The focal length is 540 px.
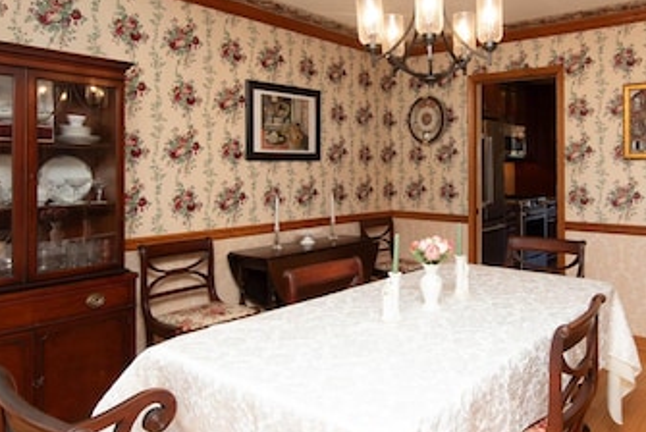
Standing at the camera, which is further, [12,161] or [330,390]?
[12,161]

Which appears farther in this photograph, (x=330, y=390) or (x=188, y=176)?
(x=188, y=176)

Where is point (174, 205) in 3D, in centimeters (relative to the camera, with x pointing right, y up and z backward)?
(-86, 8, -347)

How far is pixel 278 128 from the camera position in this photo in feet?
13.1

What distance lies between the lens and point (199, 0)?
3.46 meters

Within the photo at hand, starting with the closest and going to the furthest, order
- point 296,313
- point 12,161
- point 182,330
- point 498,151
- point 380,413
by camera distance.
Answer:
point 380,413 < point 296,313 < point 12,161 < point 182,330 < point 498,151

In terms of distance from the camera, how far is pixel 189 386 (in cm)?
159

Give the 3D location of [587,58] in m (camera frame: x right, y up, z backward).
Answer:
(1.95, 1.16, -3.69)

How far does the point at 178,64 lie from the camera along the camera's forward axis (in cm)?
342

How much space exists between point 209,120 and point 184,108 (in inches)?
7.3

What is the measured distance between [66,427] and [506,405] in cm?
108

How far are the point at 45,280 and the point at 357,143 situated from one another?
8.63ft

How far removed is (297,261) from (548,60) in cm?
240

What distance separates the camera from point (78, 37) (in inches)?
120

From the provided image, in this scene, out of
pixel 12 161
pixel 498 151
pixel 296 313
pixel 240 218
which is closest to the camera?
pixel 296 313

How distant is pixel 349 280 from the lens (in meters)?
2.57

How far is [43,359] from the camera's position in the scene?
2639 mm

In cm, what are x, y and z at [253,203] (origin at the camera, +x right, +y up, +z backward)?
(-45, 10, -390)

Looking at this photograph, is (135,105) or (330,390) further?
(135,105)

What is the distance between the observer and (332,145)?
4406 mm

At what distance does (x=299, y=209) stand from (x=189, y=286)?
1026 millimetres

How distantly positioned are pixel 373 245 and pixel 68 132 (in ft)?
7.61

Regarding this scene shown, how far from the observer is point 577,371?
1.66 meters
